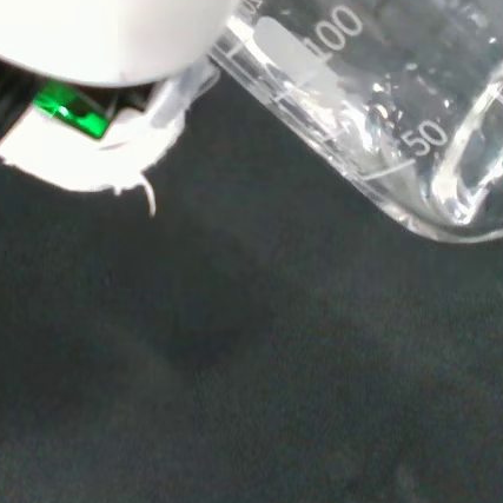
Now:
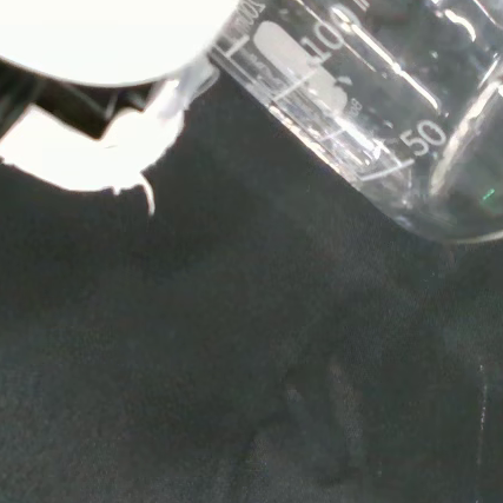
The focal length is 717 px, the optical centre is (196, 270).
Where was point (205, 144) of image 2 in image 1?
[229, 233]
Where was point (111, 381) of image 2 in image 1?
[137, 498]
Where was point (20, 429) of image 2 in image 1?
out of view
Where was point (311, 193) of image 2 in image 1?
[353, 277]
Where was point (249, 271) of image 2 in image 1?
[288, 366]
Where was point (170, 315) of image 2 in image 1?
[200, 419]
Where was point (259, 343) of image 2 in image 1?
[307, 450]
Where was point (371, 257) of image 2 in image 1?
[434, 344]
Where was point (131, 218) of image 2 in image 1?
[153, 315]
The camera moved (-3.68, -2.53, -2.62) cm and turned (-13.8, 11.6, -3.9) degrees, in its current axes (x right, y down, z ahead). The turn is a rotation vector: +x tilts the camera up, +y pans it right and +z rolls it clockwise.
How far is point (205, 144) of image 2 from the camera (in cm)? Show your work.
In image 1: (229, 233)
Lens distortion: small
Corrected for the turn = (229, 233) rotated by (13.8, -11.6, 3.9) degrees = (89, 50)
Shift in x = 89 - 205 = -116 px
Pixels from centre = 89 - 196 = -107 px
Depth = (focal length × move right - pixels from centre × move ahead) / shift = (717 × (-3.68) - (-107) × (-2.62)) / (-116) = (-2638.56 - 280.34) / (-116) = -2918.9 / (-116) = 25.2 cm
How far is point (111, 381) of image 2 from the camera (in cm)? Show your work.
In image 1: (137, 498)
Lens distortion: small
Corrected for the turn = (137, 498) rotated by (13.8, -11.6, 3.9) degrees = (-18, 313)
Shift in x = -18 - 111 = -129 px
Pixels from centre = -18 - 196 = -214 px
Depth = (focal length × move right - pixels from centre × move ahead) / shift = (717 × (-3.68) - (-214) × (-2.62)) / (-129) = (-2638.56 - 560.68) / (-129) = -3199.24 / (-129) = 24.8 cm
